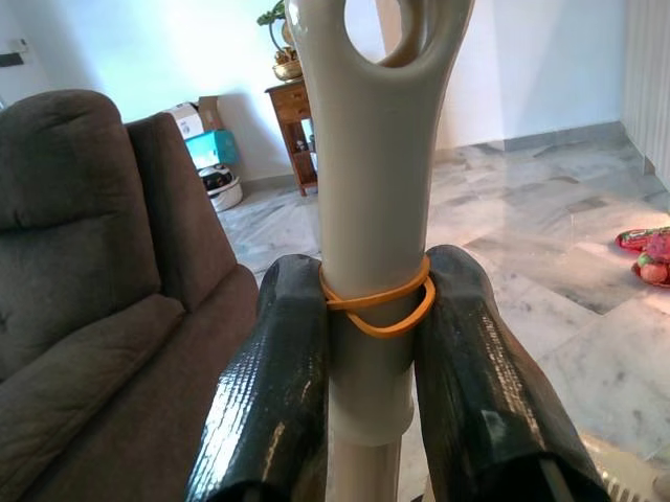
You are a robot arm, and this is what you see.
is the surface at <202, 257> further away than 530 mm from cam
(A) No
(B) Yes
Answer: (B) Yes
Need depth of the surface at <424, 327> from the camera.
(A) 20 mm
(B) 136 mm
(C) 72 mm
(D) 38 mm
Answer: (C) 72 mm
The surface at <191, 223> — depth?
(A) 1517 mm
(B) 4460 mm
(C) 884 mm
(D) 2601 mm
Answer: (C) 884 mm
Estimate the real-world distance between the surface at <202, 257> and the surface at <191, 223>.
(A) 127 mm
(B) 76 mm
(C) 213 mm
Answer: (B) 76 mm
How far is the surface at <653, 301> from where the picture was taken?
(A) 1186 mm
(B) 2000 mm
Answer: (A) 1186 mm
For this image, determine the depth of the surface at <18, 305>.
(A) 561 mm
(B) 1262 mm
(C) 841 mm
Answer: (C) 841 mm
